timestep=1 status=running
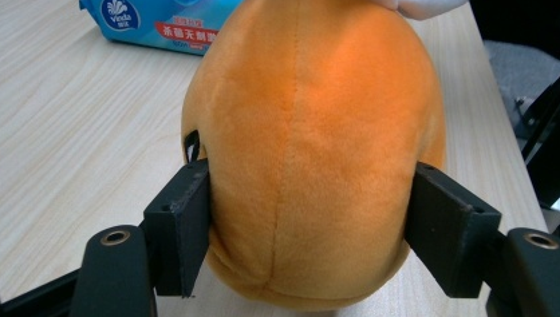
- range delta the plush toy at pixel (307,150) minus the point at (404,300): -7.6 centimetres
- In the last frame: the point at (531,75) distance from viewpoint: 134.4 centimetres
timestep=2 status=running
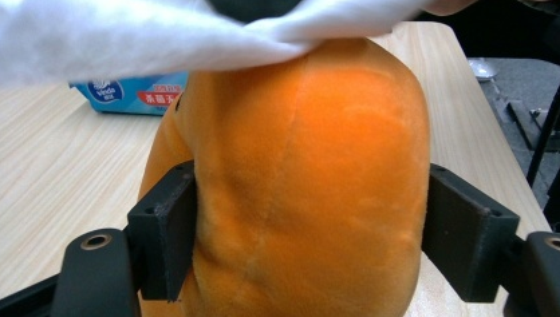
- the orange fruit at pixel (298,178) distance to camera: 6.4 centimetres
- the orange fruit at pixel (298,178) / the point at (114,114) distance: 27.6 centimetres
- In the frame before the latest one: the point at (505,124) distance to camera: 22.6 centimetres
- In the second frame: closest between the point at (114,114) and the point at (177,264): the point at (177,264)
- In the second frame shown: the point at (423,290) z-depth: 14.7 centimetres
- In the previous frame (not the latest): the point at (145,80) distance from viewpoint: 24.1 centimetres
